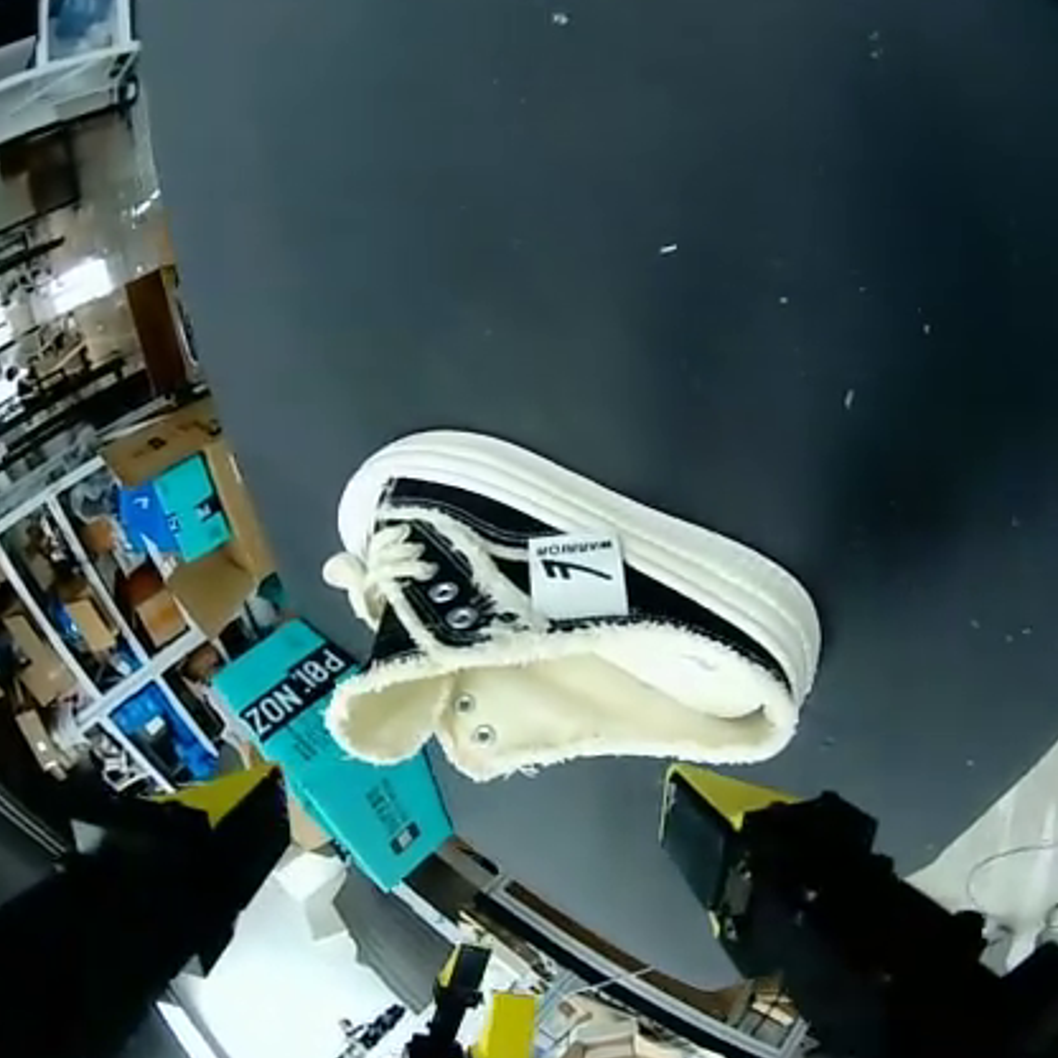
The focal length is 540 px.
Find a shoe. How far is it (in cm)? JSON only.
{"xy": [497, 657], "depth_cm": 17.9}
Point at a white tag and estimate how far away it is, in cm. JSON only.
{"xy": [576, 570], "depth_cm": 19.3}
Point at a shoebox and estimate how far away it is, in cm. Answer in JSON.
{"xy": [385, 812], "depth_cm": 59.6}
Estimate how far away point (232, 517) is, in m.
1.475
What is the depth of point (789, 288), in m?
0.124
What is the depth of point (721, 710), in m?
0.190
